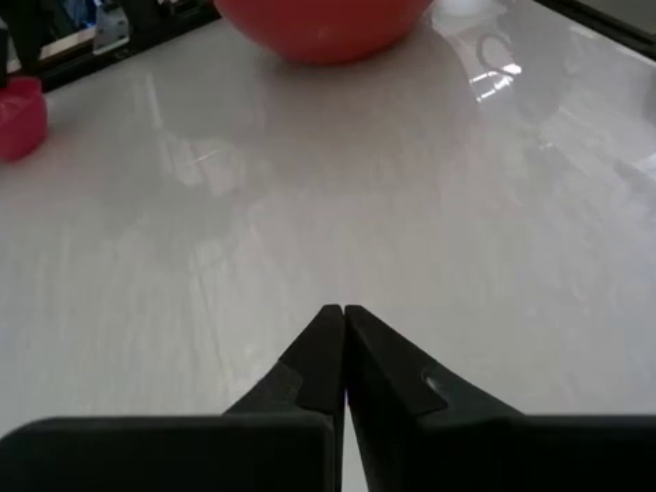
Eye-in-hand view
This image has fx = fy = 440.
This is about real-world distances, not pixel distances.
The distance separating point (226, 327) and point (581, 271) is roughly 0.201 meters.
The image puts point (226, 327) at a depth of 0.265 meters.
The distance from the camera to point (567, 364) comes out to 0.212 meters.
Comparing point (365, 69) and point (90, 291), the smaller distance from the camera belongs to point (90, 291).
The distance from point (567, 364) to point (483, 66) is 0.262 meters.
